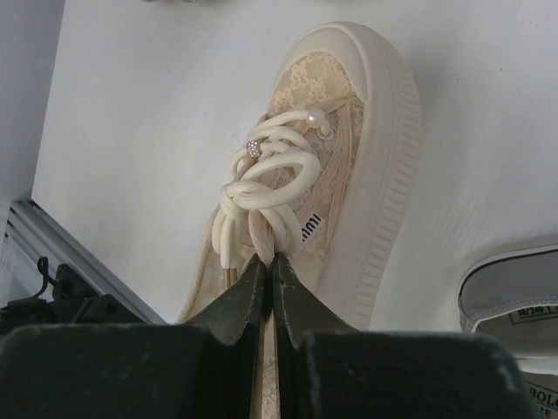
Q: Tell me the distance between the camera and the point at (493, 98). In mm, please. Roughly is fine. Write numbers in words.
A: Two hundred fifty-two millimetres
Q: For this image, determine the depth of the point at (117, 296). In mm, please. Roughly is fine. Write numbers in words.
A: Five hundred three millimetres
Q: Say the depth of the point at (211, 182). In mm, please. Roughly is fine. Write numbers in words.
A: Three hundred ninety-eight millimetres
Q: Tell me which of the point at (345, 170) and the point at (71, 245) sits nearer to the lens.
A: The point at (345, 170)
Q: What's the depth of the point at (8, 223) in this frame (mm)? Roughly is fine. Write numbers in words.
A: Six hundred seventy-one millimetres
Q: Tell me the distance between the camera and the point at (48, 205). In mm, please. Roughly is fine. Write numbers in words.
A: Six hundred millimetres
